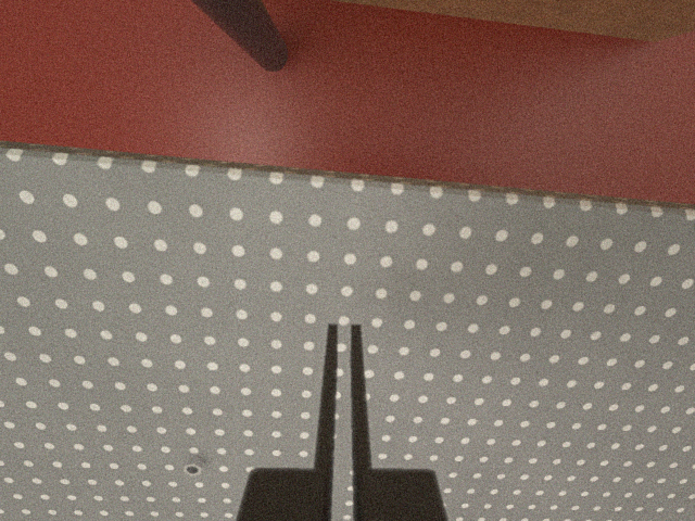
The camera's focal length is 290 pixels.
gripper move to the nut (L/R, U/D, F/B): 9 cm to the left, 11 cm down and 3 cm forward
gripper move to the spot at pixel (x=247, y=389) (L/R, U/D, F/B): 5 cm to the left, 6 cm down and 3 cm forward
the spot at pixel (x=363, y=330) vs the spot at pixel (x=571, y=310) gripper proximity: the spot at pixel (x=363, y=330)
